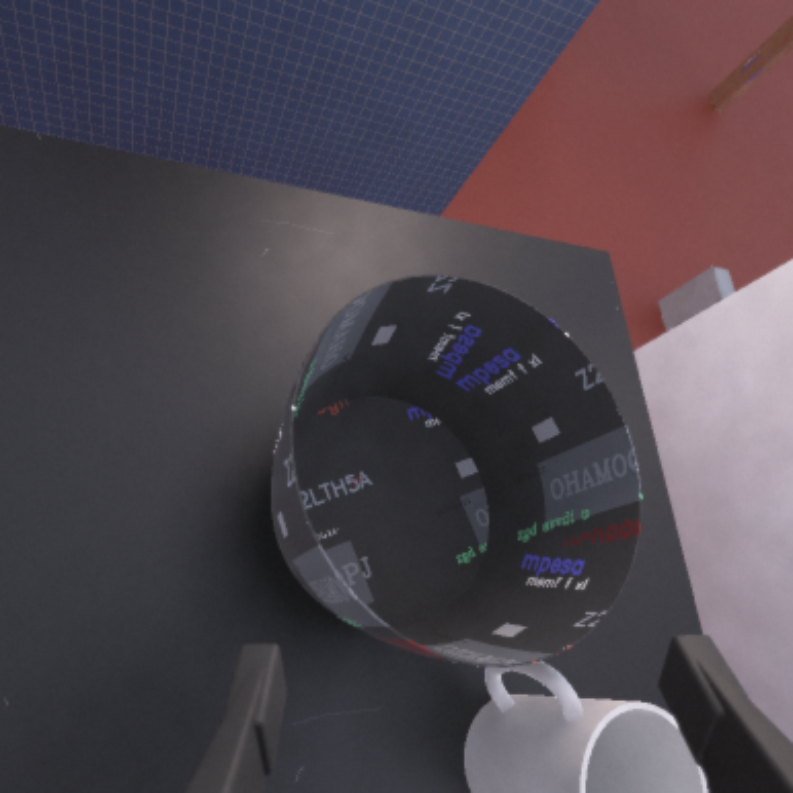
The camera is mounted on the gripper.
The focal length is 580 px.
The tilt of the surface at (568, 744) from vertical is 1 deg.
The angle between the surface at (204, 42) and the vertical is 0 deg.
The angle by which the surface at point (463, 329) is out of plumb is 8 deg.
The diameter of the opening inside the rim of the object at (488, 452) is 19.3 centimetres.
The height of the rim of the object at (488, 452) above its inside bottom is 11.9 centimetres.
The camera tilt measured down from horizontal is 56 deg.
